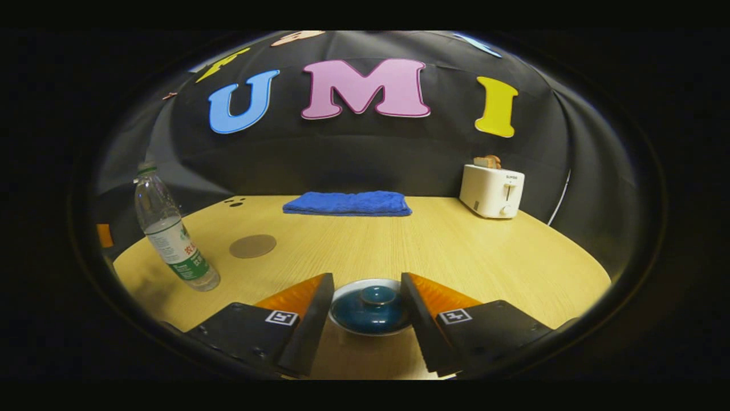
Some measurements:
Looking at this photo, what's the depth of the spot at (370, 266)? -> 0.254m
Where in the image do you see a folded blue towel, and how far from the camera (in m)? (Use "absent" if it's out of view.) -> (348, 203), 0.481m
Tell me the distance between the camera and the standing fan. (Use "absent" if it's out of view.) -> absent
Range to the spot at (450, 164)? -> 0.508m
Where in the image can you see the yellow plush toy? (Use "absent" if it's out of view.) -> absent
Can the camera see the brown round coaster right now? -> Yes
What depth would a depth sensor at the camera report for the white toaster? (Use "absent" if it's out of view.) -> 0.365m
